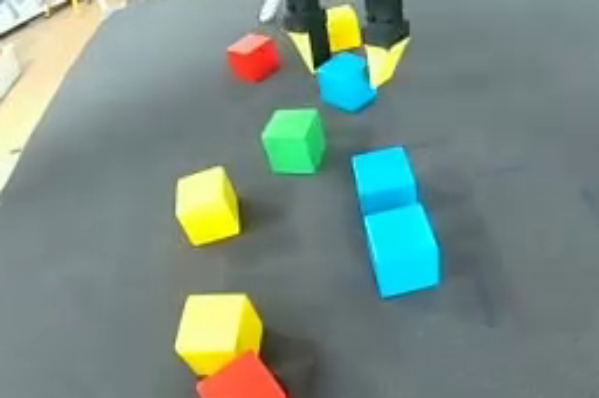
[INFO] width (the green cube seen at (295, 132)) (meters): 0.04
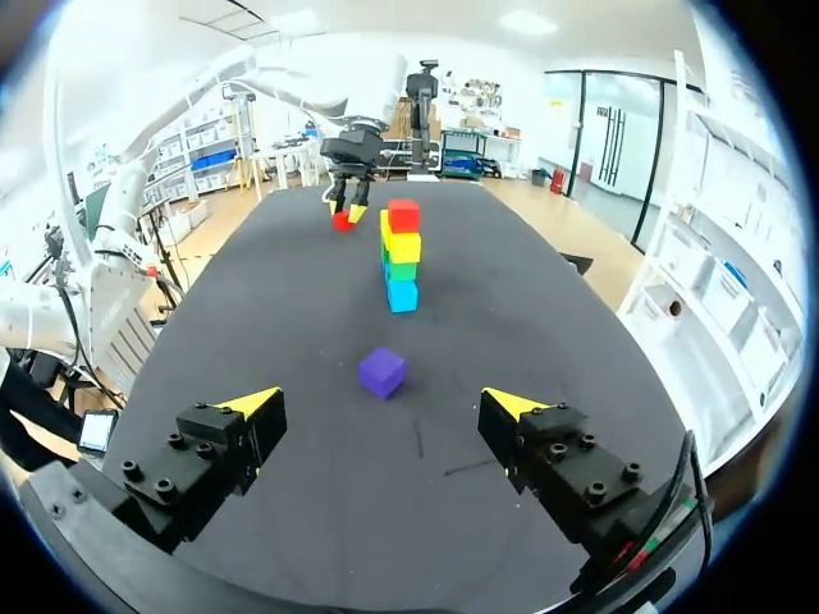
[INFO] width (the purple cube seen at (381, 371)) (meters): 0.04
